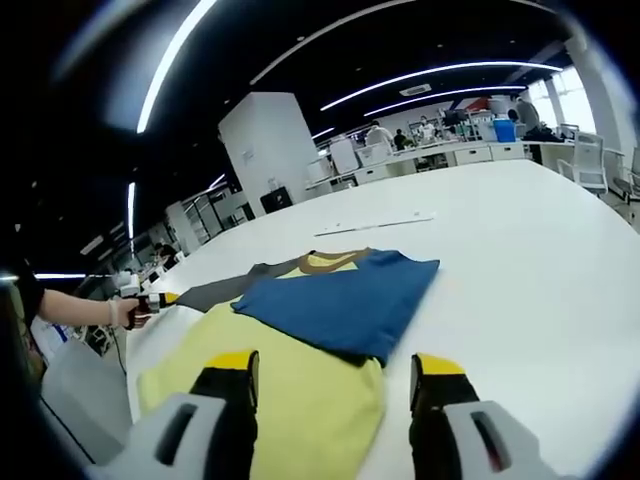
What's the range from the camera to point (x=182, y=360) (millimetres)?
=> 231mm.
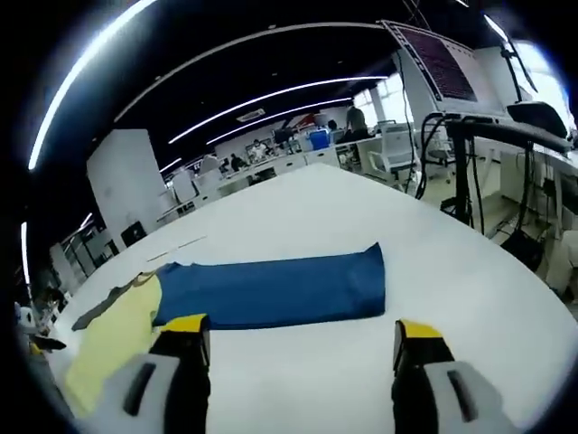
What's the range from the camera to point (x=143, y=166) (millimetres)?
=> 2277mm.
